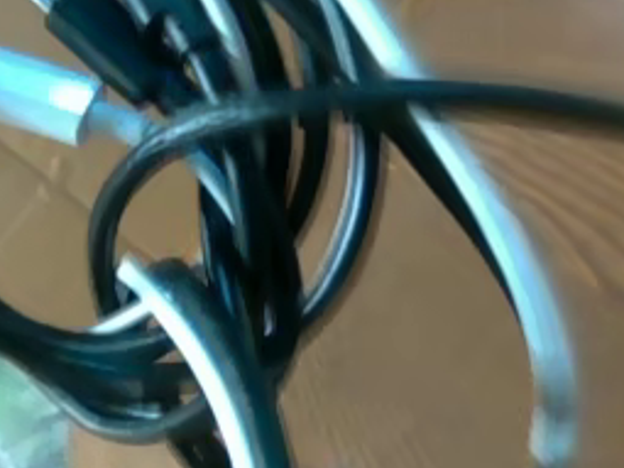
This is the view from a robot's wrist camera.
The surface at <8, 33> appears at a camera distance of 0.851 metres.
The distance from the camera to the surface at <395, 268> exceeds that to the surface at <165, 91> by 0.473 metres.
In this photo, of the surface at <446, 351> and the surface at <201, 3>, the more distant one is the surface at <446, 351>.
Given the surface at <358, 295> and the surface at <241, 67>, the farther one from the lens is the surface at <358, 295>.
